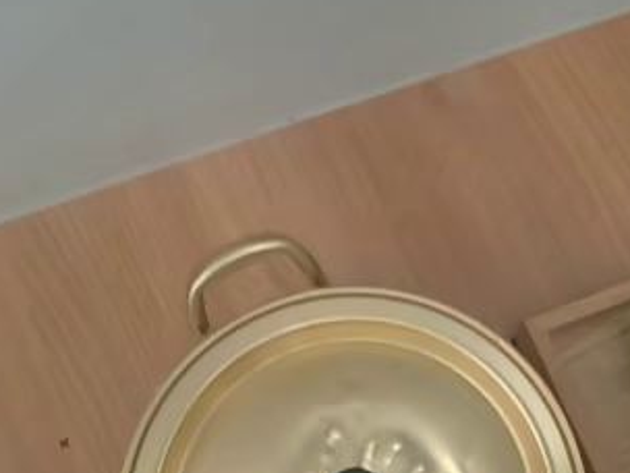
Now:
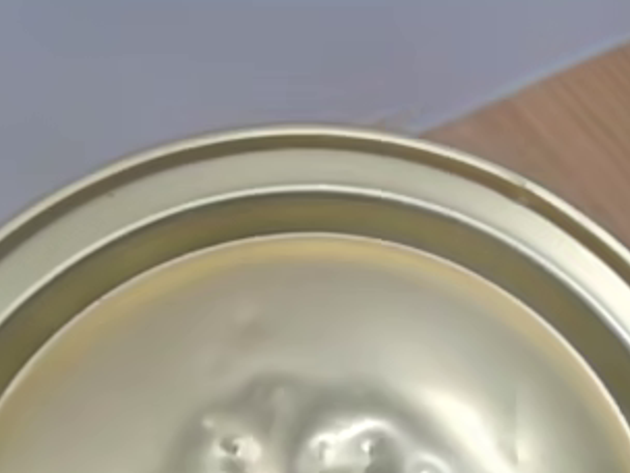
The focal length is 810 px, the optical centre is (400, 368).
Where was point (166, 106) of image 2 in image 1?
[235, 46]
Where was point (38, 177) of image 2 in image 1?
[135, 90]
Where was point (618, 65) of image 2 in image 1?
[602, 36]
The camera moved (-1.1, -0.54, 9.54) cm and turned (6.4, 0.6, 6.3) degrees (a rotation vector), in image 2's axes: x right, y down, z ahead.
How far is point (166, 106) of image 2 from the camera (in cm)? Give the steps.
Match in image 1: (235, 46)
Lens distortion: small
Corrected for the turn = (235, 46) rotated by (-6.4, -0.6, -6.3) degrees = (204, 165)
Disparity in y = 165 - 106 = 59 px
Pixels from centre = 165 - 368 = -203 px
Depth = (focal length · move down - pixels from centre · move ahead) / disparity = (810 · (-0.54) - (-203) · 9.54) / 59 = (-437.4 - (-1936.62)) / 59 = 1499.22 / 59 = 25.4 cm
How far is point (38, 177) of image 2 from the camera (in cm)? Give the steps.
Match in image 1: (135, 90)
Lens distortion: small
Corrected for the turn = (135, 90) rotated by (-6.4, -0.6, -6.3) degrees = (110, 217)
Disparity in x = 110 - 38 = 72 px
Pixels from centre = 110 - 400 = -290 px
Depth = (focal length · move right - pixels from centre · move ahead) / disparity = (810 · (-1.1) - (-290) · 9.54) / 72 = (-891 - (-2766.6)) / 72 = 1875.6 / 72 = 26.0 cm
